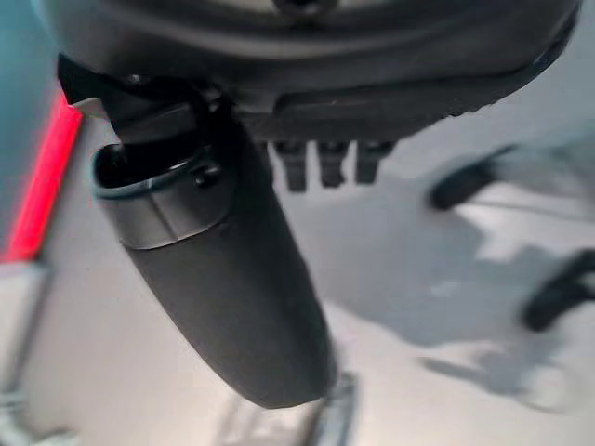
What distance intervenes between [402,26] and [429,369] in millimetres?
698

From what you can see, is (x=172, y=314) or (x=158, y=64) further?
(x=172, y=314)

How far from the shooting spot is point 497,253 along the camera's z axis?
55.2cm

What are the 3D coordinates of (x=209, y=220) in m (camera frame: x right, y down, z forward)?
(-0.022, -0.003, 0.069)

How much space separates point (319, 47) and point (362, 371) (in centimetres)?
70.2

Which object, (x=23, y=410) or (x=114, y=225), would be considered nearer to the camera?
(x=114, y=225)

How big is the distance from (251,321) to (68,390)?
1251 millimetres

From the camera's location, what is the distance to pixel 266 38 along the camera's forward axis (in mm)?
43

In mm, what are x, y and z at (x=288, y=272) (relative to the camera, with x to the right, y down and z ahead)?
(-3, 14, 96)

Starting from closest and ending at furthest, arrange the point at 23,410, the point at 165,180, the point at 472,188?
the point at 165,180 < the point at 472,188 < the point at 23,410

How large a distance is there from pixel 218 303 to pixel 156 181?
0.145 ft

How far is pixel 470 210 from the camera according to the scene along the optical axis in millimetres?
560

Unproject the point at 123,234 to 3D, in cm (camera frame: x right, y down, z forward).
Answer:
(-4.8, 0.1, 7.7)

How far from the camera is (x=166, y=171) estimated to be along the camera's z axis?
0.06 m

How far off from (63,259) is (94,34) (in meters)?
1.17

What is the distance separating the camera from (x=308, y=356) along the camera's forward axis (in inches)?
6.39

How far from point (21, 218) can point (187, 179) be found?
43.20 inches

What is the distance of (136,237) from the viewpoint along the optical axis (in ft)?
0.25

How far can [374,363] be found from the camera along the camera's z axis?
0.63m

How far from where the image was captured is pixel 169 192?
0.208ft

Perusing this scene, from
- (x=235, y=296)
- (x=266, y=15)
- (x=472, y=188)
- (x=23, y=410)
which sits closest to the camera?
(x=266, y=15)

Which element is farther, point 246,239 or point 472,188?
point 472,188

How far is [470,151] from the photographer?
1.817 ft
